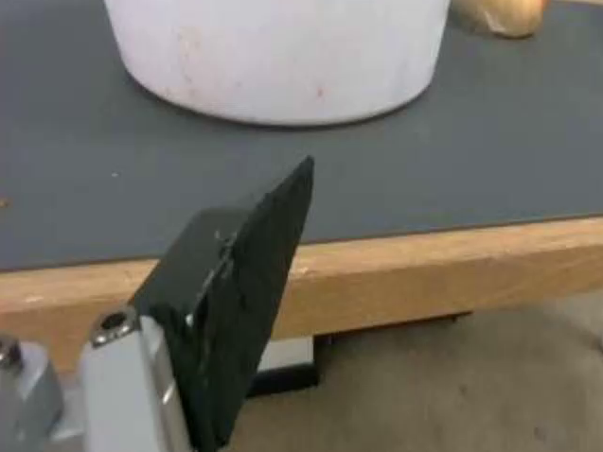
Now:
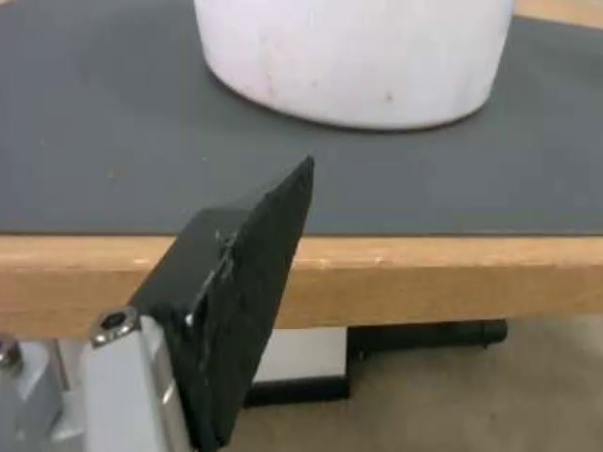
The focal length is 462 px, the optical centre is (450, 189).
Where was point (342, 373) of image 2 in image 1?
[310, 360]
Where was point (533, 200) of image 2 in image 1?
[473, 190]
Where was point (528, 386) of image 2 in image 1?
[497, 355]
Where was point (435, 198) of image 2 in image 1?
[371, 195]
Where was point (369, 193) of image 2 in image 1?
hidden
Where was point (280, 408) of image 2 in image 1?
[248, 402]
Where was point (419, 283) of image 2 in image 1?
[353, 288]
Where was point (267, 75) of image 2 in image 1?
[187, 76]
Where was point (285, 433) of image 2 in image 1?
[254, 427]
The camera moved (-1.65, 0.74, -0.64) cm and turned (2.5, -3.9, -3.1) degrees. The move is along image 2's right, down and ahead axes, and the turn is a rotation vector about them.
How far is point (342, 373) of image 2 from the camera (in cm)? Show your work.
Same point in image 1: (310, 360)
Lens distortion: small, but non-square pixels can throw off triangulation
Depth ≈ 109.2 cm
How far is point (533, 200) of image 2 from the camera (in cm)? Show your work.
Same point in image 1: (473, 190)
Lens distortion: small
With the camera's turn undone = (473, 190) rotated by (-2.5, 3.9, 3.1) degrees = (504, 212)
Parallax in x = 504 − 533 = -29 px
Pixels from centre = 504 − 450 = 54 px
Depth = (focal length × move right − pixels from centre × move ahead) ÷ parallax = (462 × (-1.65) − 54 × (-0.64)) ÷ (-29) = (-762.3 − (-34.56)) ÷ (-29) = -727.74 ÷ (-29) = 25.1 cm
